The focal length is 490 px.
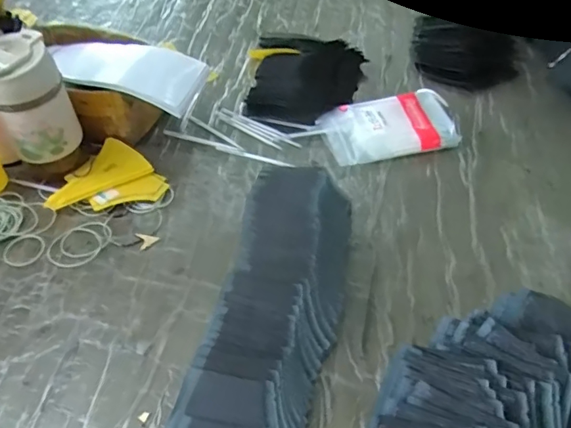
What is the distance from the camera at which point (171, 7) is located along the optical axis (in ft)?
2.941

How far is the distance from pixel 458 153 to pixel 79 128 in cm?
46.9

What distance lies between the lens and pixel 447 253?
51.8cm

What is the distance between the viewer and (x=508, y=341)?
39.4cm

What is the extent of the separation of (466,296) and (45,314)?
41.2 cm

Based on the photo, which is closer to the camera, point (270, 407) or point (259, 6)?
point (270, 407)

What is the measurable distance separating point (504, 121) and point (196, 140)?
419mm

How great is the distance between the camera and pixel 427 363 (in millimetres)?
396

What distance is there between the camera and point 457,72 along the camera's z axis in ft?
2.443

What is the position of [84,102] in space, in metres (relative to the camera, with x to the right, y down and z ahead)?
(-0.241, -0.134, 0.583)

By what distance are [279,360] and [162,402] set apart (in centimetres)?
10.5

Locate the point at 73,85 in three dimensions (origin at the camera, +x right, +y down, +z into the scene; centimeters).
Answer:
(-25.0, -15.2, 57.4)

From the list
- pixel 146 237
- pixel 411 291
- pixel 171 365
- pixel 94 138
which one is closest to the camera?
pixel 171 365

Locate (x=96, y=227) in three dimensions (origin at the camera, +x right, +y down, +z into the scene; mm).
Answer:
(-210, 15, 538)

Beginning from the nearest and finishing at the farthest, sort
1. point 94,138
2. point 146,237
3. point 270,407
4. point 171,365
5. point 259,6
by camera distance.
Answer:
point 270,407 → point 171,365 → point 146,237 → point 94,138 → point 259,6

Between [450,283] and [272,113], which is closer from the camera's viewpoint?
[450,283]

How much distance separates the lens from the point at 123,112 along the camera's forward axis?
60.4 cm

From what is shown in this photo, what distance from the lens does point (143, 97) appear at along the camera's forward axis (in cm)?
56.7

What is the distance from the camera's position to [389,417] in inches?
14.68

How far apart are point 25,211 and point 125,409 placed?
277 millimetres

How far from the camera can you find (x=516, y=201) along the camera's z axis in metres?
0.562

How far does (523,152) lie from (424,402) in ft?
1.257

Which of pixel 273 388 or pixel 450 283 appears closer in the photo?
pixel 273 388
